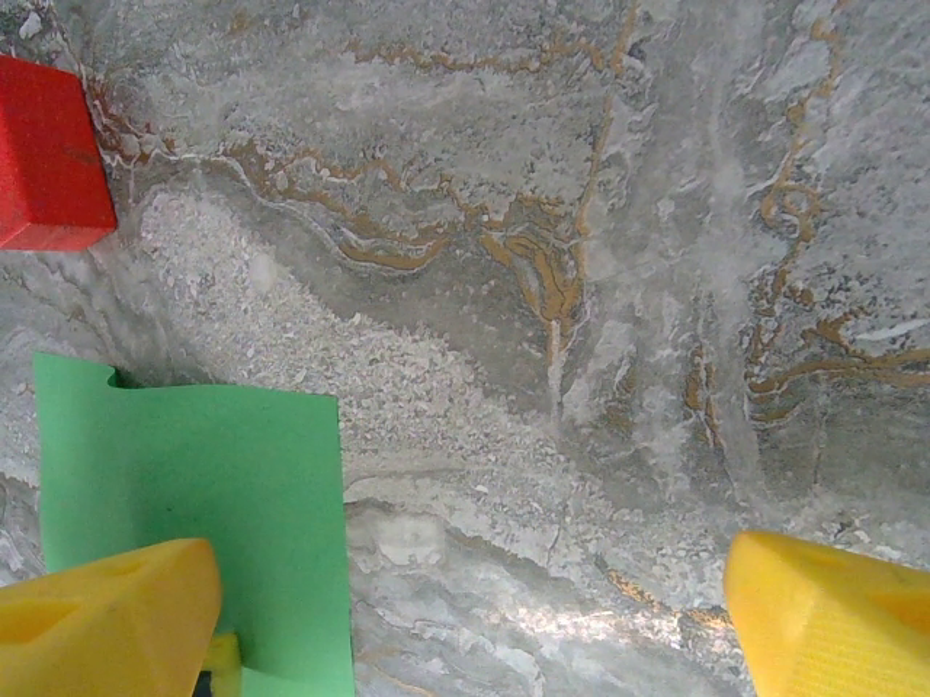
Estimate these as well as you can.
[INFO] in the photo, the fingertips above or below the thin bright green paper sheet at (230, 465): Below.
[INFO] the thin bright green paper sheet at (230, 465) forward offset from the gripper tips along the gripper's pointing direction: 3.6 inches.
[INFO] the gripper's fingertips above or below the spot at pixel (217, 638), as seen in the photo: Above.
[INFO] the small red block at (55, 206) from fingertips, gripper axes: 5.6 inches left, 1.3 inches up, 5.0 inches forward.
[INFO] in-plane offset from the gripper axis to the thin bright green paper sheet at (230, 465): 3.3 inches left, 1.9 inches down.
